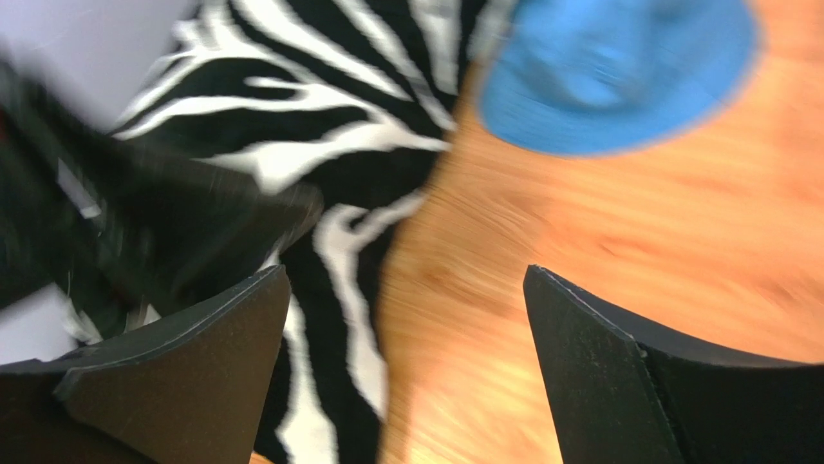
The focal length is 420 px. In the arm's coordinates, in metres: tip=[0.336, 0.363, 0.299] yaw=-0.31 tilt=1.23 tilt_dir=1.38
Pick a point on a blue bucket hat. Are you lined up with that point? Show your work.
Blue bucket hat: pixel (616, 68)
Where the gripper would land if it went straight down: (500, 336)
Offset right in the picture ≈ 0.125 m
Offset up in the picture ≈ 0.212 m
Picture right, in the arm's axes = (cos(yaw), sin(yaw)) = (cos(-0.31), sin(-0.31)) = (0.952, -0.305)
Picture up, in the arm's axes = (-sin(yaw), cos(yaw)) = (0.305, 0.952)
Move = offset right * picture right + offset up * picture up = 0.125 * (0.952, -0.305) + 0.212 * (0.305, 0.952) = (0.184, 0.164) m
New position = tip + move = (0.336, 0.363) + (0.184, 0.164) = (0.520, 0.527) m
Distance to move = sqrt(0.184^2 + 0.164^2) = 0.246 m
Lined up (within 0.02 m)? 0.246 >= 0.02, so no
